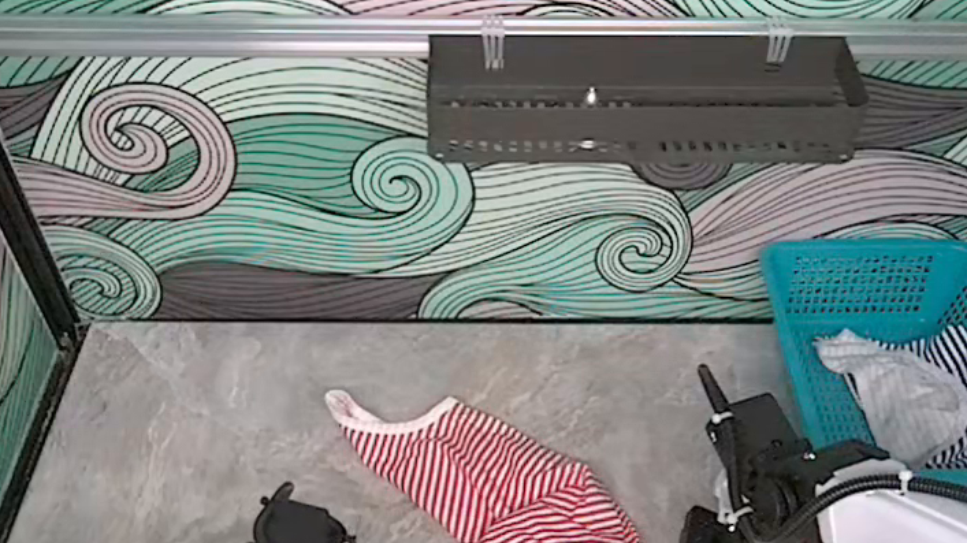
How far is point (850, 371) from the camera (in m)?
1.162
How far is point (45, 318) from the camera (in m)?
1.227
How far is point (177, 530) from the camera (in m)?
1.046
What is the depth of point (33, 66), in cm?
100.8
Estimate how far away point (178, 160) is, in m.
1.099
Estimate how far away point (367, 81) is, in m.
1.021
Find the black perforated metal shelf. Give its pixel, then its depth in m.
(777, 95), 0.970 m
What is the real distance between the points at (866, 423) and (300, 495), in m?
0.638
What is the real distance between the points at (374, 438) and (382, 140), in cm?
32.5
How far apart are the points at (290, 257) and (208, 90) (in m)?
0.241
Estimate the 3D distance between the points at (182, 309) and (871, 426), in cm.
84.9
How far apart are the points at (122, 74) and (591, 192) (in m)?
0.515
